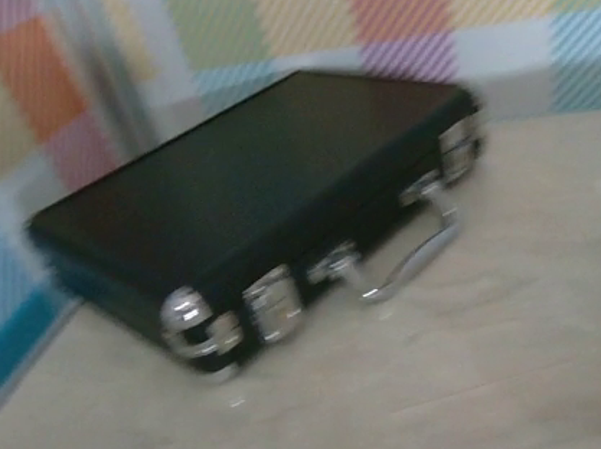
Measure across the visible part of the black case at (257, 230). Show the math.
Real size: about 30.2 cm
Opposite edges: (107, 313), (481, 108)
Apparent size = sqrt((481 - 107)^2 + (313 - 108)^2) = 426 px
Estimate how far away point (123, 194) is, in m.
0.391
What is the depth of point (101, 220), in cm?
36.7
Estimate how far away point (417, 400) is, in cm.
29.2
